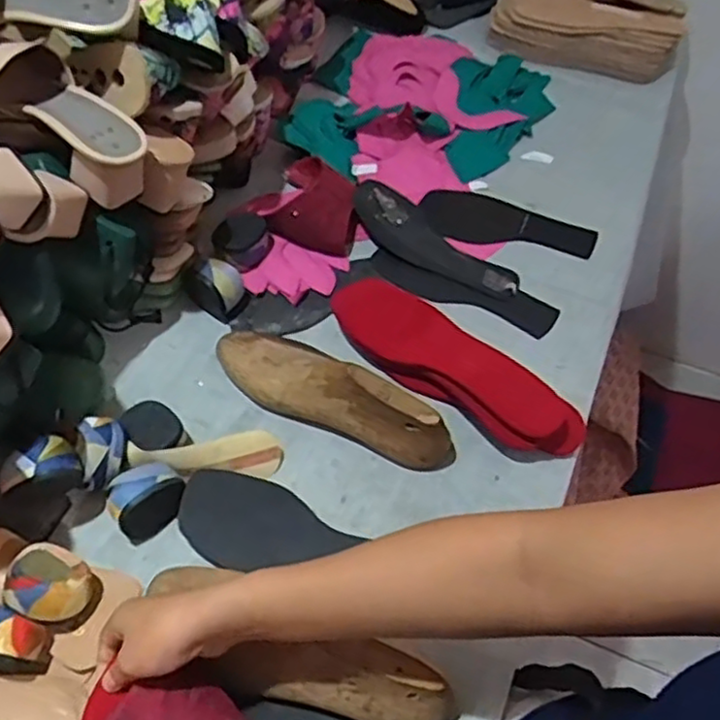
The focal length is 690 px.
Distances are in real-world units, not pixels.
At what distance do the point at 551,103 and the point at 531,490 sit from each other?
58.7 centimetres

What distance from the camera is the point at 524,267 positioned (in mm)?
779

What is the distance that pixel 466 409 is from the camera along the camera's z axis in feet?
2.10

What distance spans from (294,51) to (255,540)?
586 millimetres

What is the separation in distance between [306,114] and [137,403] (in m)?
0.42

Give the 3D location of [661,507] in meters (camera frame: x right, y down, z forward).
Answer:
(0.147, 0.072, 0.336)

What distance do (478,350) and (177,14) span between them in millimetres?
415

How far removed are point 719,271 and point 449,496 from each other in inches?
44.57

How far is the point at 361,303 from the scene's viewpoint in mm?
684

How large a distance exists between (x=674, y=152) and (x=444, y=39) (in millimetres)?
460

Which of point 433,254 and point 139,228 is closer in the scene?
point 139,228

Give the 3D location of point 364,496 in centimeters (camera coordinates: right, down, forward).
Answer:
(0.4, 12.1, 61.2)

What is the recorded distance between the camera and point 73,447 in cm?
57.9

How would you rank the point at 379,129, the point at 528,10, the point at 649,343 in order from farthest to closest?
the point at 649,343
the point at 528,10
the point at 379,129

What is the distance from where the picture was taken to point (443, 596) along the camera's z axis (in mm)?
393

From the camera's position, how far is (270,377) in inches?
25.38

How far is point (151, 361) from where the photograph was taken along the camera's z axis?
70.0cm

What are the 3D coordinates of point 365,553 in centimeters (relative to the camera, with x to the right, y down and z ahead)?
(0.3, 11.9, 42.2)

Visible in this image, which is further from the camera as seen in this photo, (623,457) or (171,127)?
(623,457)

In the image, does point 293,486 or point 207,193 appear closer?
point 293,486

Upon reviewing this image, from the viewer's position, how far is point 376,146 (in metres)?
0.84

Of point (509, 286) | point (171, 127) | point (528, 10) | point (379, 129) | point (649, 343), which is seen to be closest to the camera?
point (171, 127)

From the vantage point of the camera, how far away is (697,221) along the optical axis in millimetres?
1359
